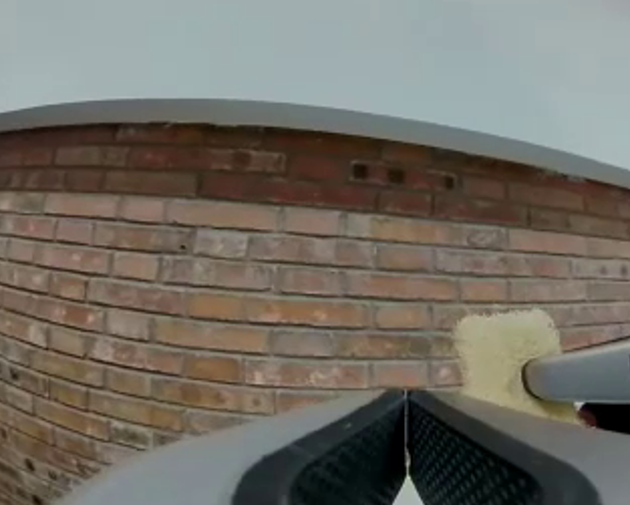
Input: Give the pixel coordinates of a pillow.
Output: not in this picture
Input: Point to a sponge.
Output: 504,345
